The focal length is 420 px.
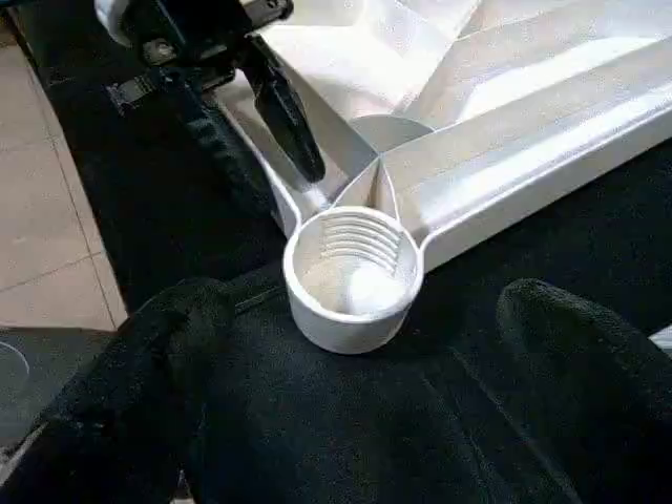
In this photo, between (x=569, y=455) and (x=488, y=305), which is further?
(x=488, y=305)

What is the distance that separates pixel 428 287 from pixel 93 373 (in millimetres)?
172

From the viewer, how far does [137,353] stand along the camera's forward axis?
65mm

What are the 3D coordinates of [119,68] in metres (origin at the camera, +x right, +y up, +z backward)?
(-0.165, 0.146, -0.313)

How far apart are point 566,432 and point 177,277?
0.592 feet

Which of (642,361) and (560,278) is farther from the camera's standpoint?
(560,278)

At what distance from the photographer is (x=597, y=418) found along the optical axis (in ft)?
0.224

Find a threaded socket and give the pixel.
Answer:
(351, 275)

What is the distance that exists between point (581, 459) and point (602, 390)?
0.015 m

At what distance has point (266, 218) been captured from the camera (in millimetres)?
233

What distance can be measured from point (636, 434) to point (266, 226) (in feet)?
0.635

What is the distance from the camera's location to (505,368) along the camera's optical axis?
0.609 feet

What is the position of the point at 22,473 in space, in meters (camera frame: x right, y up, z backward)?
(-0.035, -0.025, -0.046)

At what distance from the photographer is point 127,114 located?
0.928 feet

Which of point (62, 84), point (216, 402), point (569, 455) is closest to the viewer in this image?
point (569, 455)

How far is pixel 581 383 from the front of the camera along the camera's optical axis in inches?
2.84

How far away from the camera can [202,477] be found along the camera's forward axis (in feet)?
0.497

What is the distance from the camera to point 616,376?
0.065 m
